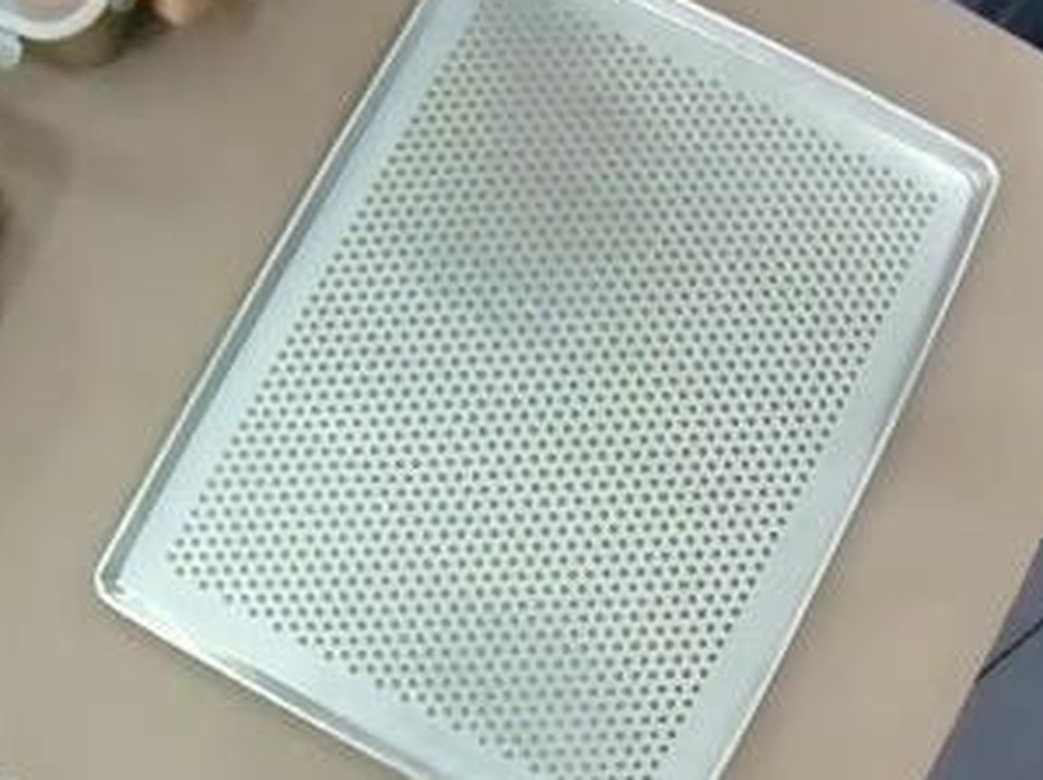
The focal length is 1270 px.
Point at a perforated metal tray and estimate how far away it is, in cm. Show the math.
Location: (512, 470)
Edge pixels: (281, 239), (834, 540)
Apparent size = √((834 - 281)² + (540 - 239)²) = 630 px
Physical size ≈ 30.8 cm
Distance = focal length · physical size / apparent size = 1270 · 30.8 / 630 = 62.1 cm
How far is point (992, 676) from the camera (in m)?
1.411
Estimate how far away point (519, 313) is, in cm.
61.4
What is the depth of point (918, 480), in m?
0.585
